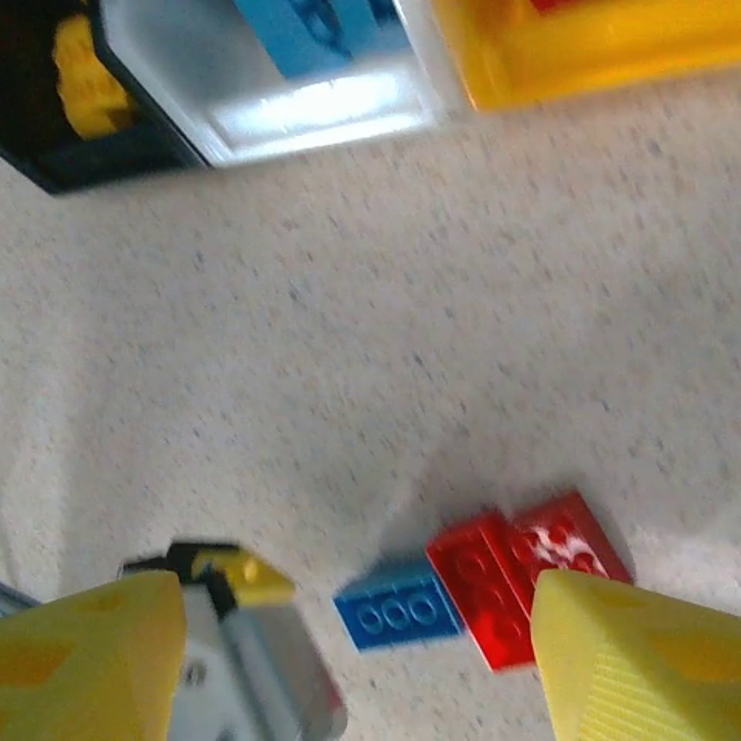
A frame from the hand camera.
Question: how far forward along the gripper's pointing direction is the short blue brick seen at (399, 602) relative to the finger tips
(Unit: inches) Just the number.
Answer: 5.6

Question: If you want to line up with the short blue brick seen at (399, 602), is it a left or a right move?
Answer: right

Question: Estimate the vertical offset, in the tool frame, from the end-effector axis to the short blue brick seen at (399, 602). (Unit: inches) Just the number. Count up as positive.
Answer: -6.0

